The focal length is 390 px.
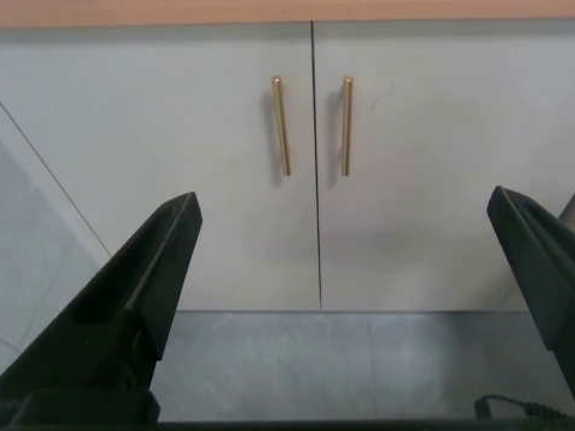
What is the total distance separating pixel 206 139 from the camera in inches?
20.07

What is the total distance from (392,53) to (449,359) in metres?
0.733

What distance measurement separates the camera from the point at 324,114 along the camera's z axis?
0.472m

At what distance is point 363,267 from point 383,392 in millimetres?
316

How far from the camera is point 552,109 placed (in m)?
0.455

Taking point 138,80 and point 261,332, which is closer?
point 138,80

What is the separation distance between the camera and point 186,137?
51.0cm

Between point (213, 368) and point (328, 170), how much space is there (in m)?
0.582

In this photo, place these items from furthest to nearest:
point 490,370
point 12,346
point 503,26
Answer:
point 490,370 > point 12,346 > point 503,26

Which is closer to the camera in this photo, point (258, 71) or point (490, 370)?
point (258, 71)

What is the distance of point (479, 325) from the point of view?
3.008 feet

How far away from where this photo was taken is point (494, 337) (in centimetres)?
89.5

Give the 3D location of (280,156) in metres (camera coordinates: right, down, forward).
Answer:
(-0.008, -0.076, 0.506)

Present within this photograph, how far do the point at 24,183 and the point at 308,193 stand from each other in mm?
399

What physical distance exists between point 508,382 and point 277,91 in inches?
32.16

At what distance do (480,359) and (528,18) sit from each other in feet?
2.467

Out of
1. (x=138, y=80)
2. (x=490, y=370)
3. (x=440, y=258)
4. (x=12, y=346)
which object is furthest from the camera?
(x=490, y=370)

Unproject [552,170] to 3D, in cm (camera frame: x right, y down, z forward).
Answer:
(38.2, -6.5, 53.2)

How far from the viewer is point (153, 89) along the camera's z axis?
0.458 meters

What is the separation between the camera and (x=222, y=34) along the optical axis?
0.402 meters

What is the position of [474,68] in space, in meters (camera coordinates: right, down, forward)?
(0.207, -0.163, 0.417)

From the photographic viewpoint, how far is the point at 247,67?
430mm

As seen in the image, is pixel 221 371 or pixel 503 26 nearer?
pixel 503 26
